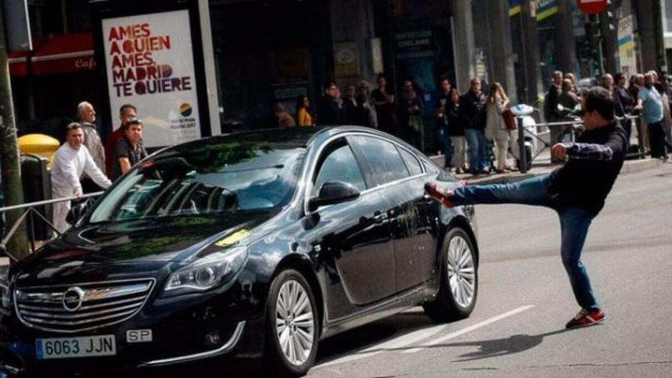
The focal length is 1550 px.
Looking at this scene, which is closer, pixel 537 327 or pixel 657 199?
pixel 537 327

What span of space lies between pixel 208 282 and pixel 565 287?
507cm

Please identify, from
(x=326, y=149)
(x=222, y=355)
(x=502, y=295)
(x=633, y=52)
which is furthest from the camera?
(x=633, y=52)

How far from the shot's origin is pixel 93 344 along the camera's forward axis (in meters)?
9.03

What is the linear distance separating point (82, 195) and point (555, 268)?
5327mm

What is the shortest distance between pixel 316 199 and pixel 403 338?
154cm

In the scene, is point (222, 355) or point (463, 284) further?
point (463, 284)

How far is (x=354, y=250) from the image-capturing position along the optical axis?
10398 mm

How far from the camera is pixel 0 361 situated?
948 centimetres

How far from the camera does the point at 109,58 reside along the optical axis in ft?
68.8

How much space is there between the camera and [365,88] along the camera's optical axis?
2919 cm

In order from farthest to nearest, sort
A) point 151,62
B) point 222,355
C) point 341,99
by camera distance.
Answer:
point 341,99, point 151,62, point 222,355

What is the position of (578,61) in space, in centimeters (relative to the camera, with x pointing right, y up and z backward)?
(660, 348, -4212)

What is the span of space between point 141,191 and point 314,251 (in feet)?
5.17

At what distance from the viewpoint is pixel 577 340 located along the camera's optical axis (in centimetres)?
1038

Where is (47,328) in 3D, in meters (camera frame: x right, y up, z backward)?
(-1.71, -0.83, -9.20)

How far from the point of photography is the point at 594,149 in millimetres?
10680

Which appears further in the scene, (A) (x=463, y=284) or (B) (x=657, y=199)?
(B) (x=657, y=199)

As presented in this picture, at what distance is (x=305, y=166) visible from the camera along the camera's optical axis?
1049 cm

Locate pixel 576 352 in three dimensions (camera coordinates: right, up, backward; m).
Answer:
(1.53, -1.04, -9.86)

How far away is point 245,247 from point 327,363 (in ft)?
4.43

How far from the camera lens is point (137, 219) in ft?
34.3

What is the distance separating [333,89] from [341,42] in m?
5.53
